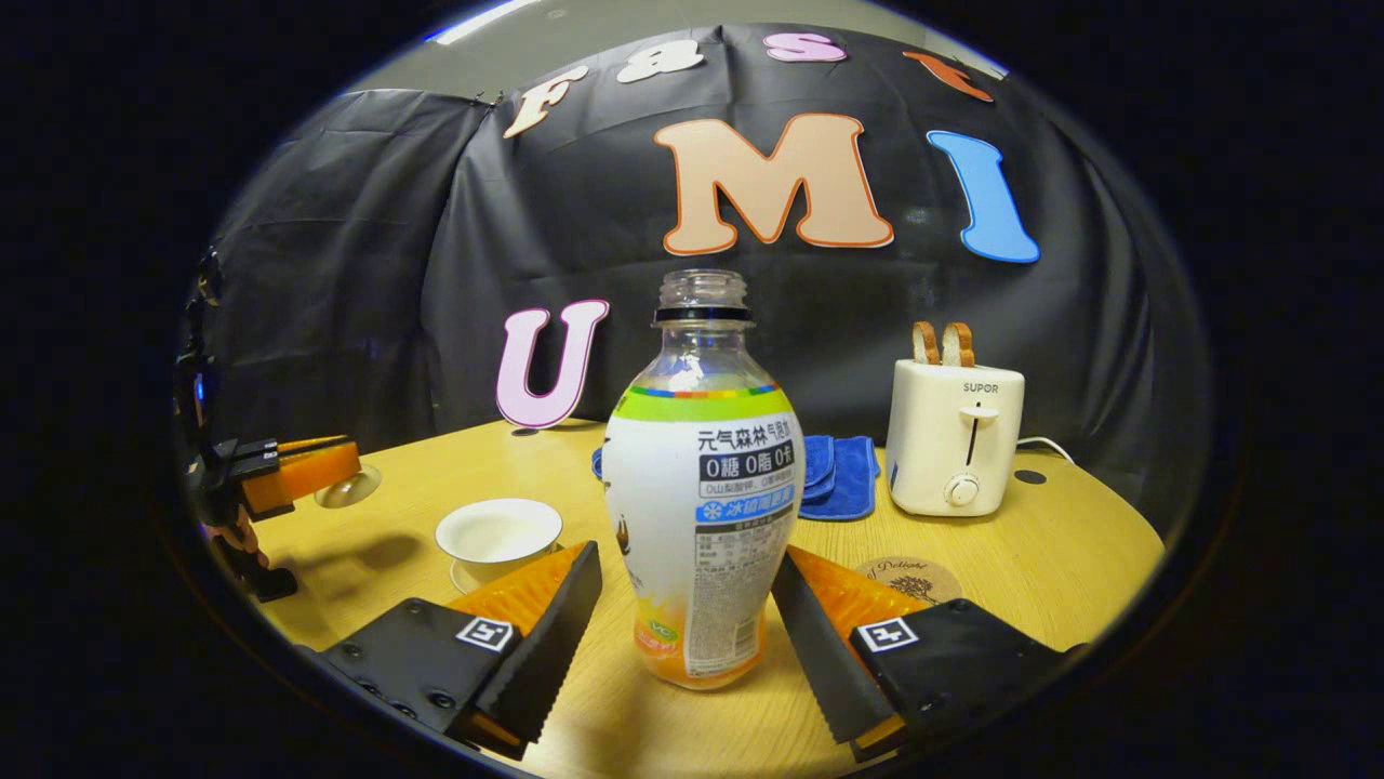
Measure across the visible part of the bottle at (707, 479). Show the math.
True size ≈ 5.8 cm
Opposite edges: (602, 479), (803, 479)
Apparent size = 803 − 602 = 201 px
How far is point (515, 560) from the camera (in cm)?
15.9
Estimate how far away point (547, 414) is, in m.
0.710
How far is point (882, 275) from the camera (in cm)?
46.9
